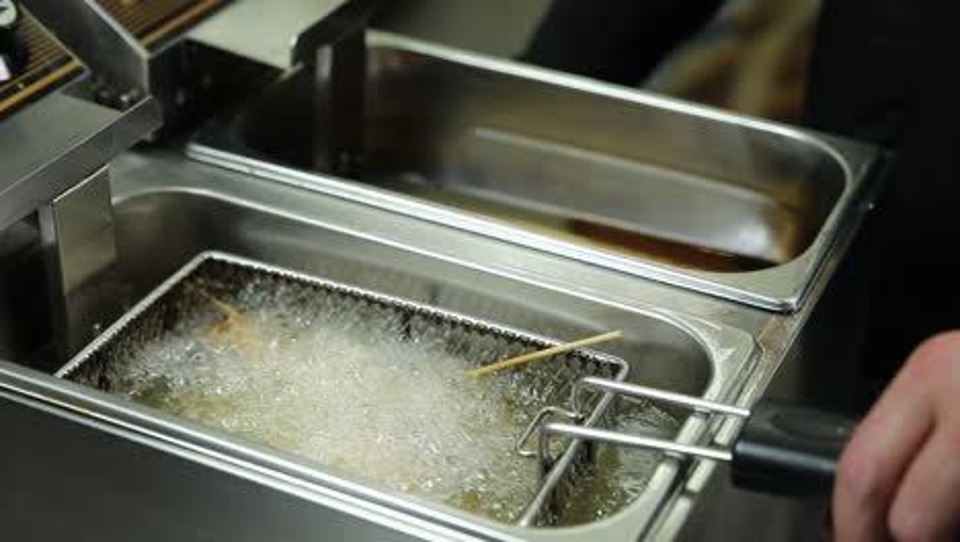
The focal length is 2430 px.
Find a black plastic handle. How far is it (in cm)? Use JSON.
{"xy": [788, 450], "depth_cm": 91.2}
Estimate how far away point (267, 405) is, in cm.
105.0
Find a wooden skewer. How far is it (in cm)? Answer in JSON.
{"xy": [544, 354], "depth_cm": 106.1}
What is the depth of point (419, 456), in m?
1.018
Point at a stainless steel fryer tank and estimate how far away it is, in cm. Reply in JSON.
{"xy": [577, 169], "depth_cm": 125.2}
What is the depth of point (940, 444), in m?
0.872
